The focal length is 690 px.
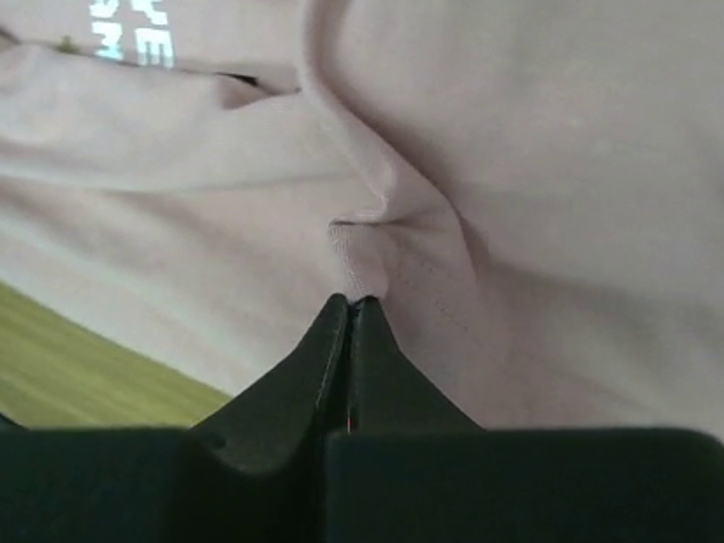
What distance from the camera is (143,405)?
0.934ft

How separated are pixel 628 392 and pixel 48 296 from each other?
7.98 inches

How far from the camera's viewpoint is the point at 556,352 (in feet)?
0.57

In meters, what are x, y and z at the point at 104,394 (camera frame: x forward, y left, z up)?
(0.297, 0.108, -0.051)

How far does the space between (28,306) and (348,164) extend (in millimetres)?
198

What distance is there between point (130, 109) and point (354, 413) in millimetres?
153

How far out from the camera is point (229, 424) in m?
0.08

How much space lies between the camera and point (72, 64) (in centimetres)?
22.1

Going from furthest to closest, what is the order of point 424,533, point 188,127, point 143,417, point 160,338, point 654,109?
point 143,417 → point 160,338 → point 188,127 → point 654,109 → point 424,533

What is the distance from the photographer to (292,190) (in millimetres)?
195

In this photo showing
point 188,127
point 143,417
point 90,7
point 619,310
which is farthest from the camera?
point 143,417

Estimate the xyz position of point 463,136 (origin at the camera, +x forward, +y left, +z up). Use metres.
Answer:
(0.161, -0.024, 0.032)

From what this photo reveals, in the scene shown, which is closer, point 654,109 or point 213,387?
point 654,109

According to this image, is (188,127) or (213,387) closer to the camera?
(188,127)

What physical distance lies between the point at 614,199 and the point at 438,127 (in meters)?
0.04

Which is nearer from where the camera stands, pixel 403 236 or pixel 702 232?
pixel 702 232

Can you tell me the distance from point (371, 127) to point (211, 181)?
5.4 centimetres

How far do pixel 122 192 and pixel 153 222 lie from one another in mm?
16

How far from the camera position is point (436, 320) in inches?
6.71

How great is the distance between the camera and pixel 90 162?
22.0 cm

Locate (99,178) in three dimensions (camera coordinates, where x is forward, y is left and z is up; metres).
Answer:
(0.218, 0.083, 0.030)

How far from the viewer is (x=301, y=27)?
164 millimetres

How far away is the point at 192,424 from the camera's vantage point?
0.27 meters
